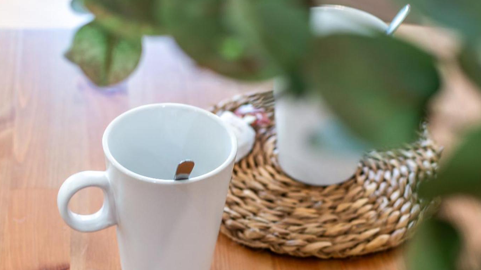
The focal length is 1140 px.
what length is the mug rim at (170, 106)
0.091 m
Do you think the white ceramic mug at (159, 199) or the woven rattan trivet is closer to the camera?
the white ceramic mug
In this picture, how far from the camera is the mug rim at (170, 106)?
0.800 m
